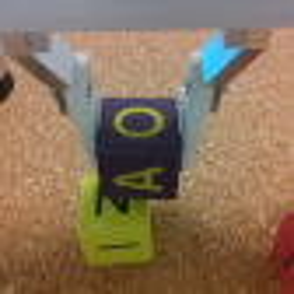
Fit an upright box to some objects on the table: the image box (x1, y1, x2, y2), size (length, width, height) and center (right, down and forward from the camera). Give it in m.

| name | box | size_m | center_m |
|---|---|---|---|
| red letter block | [94, 98, 182, 200] | [0.039, 0.037, 0.064] | [-0.003, 0.012, 0.194] |
| yellow letter block | [77, 175, 154, 266] | [0.034, 0.034, 0.033] | [-0.015, 0.038, 0.191] |

